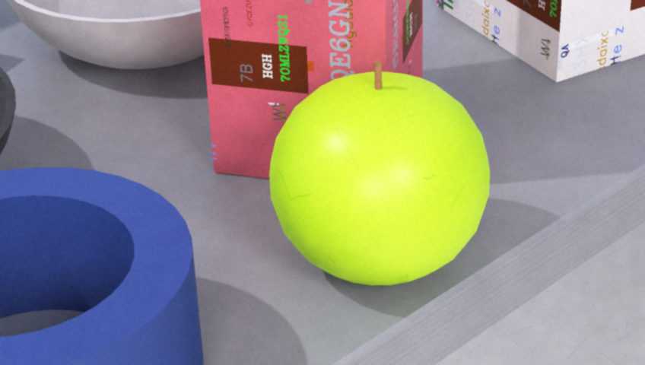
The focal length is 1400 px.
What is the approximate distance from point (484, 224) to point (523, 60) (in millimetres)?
135

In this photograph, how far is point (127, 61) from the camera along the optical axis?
0.62m

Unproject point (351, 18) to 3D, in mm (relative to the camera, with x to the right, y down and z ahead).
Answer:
(11, -60, 516)

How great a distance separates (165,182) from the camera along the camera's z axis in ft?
1.85

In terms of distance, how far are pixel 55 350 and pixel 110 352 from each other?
0.01 meters

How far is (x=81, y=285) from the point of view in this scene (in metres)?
0.49

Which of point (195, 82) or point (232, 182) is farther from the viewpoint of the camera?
point (195, 82)

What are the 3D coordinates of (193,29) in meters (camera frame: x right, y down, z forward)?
(-0.056, -0.067, 0.609)

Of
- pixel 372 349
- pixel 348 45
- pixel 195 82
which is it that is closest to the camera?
pixel 372 349

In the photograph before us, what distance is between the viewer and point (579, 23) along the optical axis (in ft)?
2.02

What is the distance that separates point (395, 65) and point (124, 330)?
181mm

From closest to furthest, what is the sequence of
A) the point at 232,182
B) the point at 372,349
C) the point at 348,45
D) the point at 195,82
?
the point at 372,349, the point at 348,45, the point at 232,182, the point at 195,82

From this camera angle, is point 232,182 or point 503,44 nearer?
point 232,182

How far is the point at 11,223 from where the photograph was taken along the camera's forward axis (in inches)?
18.67

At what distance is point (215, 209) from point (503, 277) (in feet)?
0.38

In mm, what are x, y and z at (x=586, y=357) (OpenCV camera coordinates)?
(275, 183, 1464)

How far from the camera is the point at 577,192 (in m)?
0.55

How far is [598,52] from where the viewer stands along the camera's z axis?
0.63 m

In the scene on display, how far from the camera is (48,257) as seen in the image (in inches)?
19.02

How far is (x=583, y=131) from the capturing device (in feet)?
1.93

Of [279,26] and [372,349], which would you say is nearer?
[372,349]

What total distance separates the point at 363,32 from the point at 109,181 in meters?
0.11

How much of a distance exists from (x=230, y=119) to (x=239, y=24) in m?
0.04
